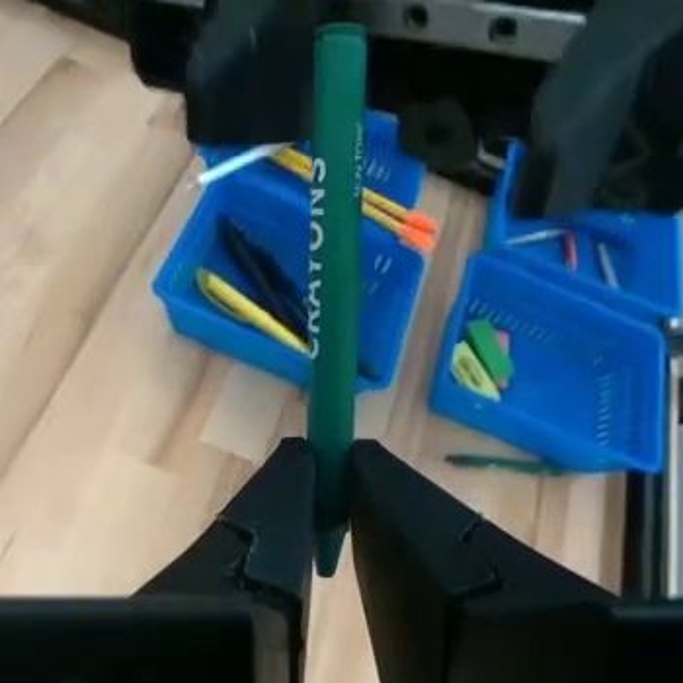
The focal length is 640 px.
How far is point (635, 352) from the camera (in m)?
0.456
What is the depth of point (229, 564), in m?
0.064
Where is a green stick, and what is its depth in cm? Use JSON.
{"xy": [340, 38], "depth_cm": 9.2}
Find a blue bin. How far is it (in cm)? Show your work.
Position in the image: (578, 410)
Edges: (445, 326), (664, 419)
Span in pixels = √((664 - 445)² + (419 - 326)²) = 238 px
Actual span ≈ 15.7 cm
Depth = focal length · actual span / span in pixels = 640 · 15.7 / 238 = 42.2 cm
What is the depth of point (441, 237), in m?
0.520
